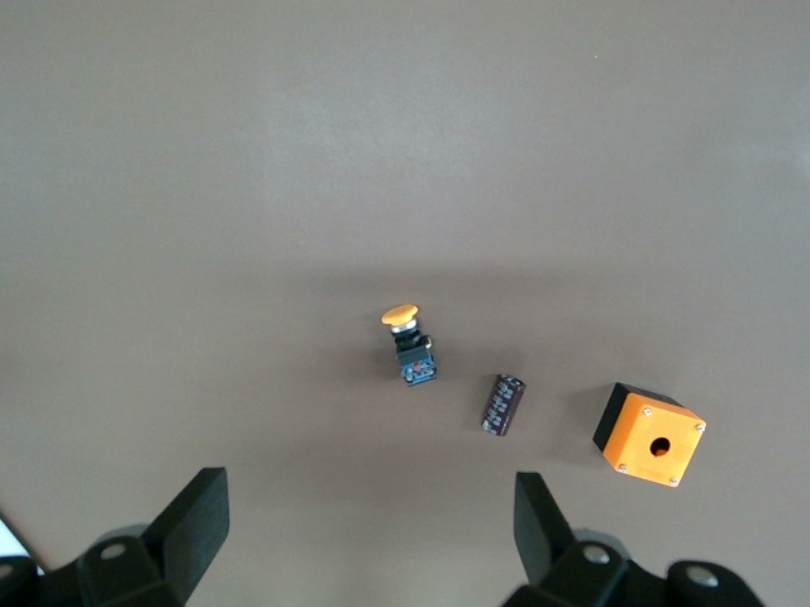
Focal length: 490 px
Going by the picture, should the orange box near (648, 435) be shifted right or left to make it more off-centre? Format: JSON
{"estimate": "right"}
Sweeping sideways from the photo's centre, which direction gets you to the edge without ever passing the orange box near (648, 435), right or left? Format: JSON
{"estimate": "left"}
